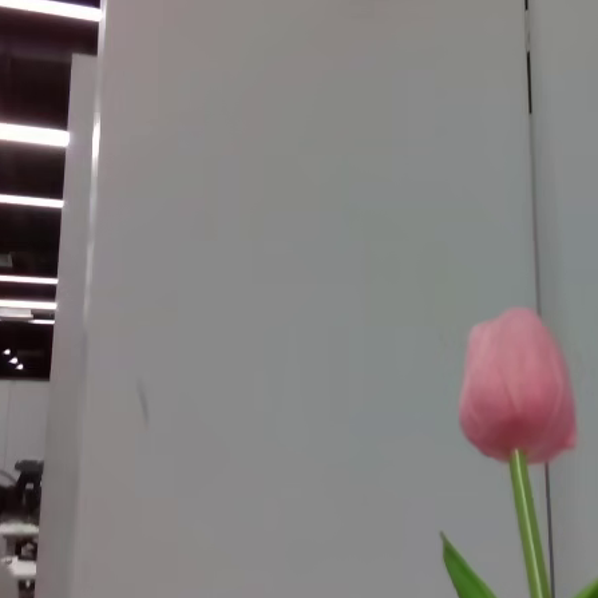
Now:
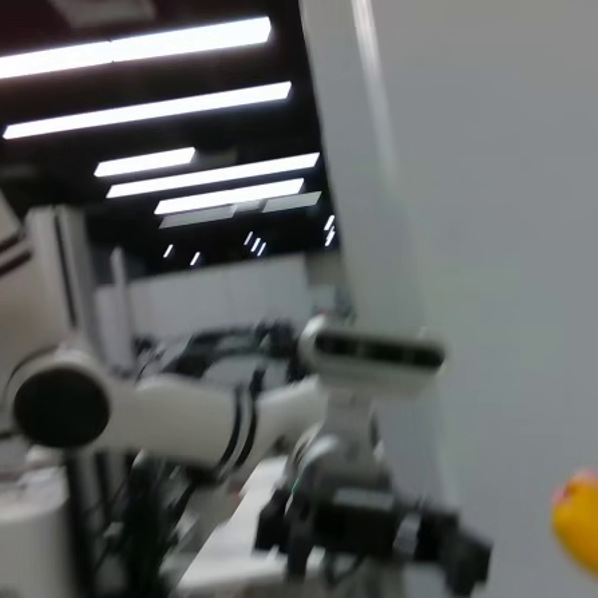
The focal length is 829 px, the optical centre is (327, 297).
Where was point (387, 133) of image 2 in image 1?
[95, 240]
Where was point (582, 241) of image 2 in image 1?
[319, 434]
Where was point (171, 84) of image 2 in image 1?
out of view
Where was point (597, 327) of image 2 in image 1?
[318, 552]
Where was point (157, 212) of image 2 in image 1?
out of view
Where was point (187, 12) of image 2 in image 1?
out of view
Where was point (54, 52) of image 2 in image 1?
out of view
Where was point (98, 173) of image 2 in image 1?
out of view
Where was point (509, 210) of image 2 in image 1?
[235, 375]
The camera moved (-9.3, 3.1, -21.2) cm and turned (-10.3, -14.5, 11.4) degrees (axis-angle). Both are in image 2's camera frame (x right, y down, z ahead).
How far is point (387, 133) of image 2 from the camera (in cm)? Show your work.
In image 1: (95, 240)
Lens distortion: small
Without the rotation = (95, 240) rotated by (10.3, 14.5, -11.4) degrees = (286, 119)
Shift in x = 286 − 387 = -101 px
Pixels from centre = 286 − 327 = -41 px
Depth = (focal length × move right − pixels from centre × move ahead) ÷ shift = (829 × (-9.3) − (-41) × (-21.2)) ÷ (-101) = (-7709.7 − 869.2) ÷ (-101) = -8578.9 ÷ (-101) = 84.9 cm
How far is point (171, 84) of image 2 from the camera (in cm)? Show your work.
In image 1: out of view, so can't triangulate
Depth ≈ 568.8 cm
